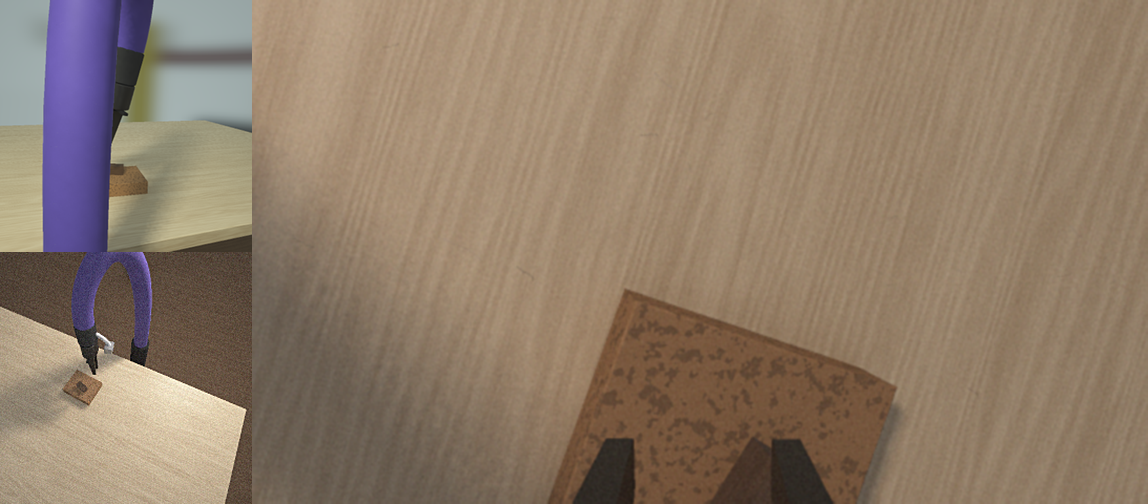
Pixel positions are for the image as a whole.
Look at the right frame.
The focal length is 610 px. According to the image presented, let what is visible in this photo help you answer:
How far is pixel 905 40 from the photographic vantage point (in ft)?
0.892

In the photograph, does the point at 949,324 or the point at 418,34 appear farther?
the point at 949,324

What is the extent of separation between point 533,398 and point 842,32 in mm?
201

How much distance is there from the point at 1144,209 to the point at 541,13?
304mm

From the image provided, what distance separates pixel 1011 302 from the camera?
296 mm

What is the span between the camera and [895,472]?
0.942ft

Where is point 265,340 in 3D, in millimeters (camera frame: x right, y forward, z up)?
(-156, 220, -31)

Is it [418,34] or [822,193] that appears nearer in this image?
[418,34]

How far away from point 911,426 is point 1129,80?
20.2cm

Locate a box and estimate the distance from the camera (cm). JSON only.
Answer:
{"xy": [718, 405], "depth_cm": 22.8}

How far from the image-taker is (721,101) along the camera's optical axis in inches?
10.00

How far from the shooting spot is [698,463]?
0.747 ft

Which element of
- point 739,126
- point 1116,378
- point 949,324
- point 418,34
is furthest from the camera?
point 1116,378

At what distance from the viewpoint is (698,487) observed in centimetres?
22.8

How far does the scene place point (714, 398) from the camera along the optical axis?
0.746 ft

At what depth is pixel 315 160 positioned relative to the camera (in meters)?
0.220

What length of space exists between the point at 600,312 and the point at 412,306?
71 mm

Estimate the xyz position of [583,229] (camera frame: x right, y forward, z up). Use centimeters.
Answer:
(-4.7, 24.4, 0.9)
